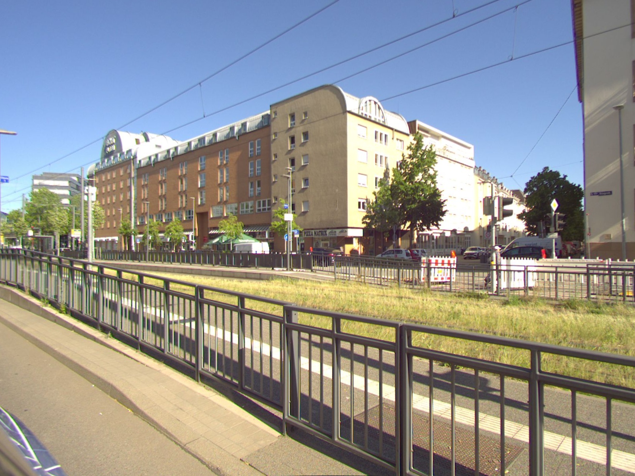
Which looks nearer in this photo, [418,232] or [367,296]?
[367,296]

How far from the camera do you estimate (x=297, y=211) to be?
4804 cm

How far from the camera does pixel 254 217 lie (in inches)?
2180

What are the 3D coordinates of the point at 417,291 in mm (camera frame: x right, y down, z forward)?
(3086, 1611, 12103)

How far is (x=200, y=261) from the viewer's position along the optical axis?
25.5m

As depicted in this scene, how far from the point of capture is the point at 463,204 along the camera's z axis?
219ft

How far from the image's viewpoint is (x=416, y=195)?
41.8m

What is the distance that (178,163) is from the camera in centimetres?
7083

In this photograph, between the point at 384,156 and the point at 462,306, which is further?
the point at 384,156

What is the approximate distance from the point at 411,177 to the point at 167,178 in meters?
48.8

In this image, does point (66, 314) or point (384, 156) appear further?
point (384, 156)

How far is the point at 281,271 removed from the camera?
20.4 meters

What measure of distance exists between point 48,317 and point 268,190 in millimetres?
46496

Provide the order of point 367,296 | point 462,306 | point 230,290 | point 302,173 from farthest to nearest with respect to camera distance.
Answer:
point 302,173, point 230,290, point 367,296, point 462,306

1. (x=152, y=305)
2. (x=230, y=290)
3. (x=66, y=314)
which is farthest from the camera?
(x=230, y=290)

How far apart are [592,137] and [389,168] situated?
2908 centimetres

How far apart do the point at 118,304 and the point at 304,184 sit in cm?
4083

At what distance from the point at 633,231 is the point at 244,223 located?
46084mm

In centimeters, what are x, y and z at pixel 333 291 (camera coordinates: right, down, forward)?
(53, 170, 1291)

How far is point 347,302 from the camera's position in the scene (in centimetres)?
1046

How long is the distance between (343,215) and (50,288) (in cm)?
3621

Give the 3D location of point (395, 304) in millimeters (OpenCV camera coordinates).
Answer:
(2004, 1669, 10119)

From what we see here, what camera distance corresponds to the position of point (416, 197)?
41.7 m
